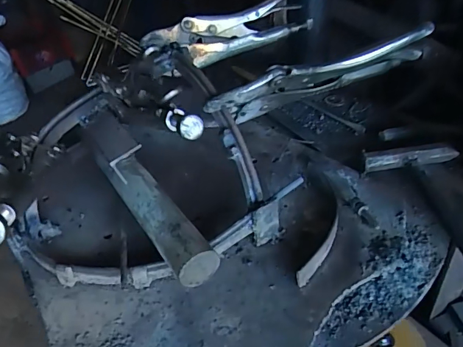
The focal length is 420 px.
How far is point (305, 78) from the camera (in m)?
0.338
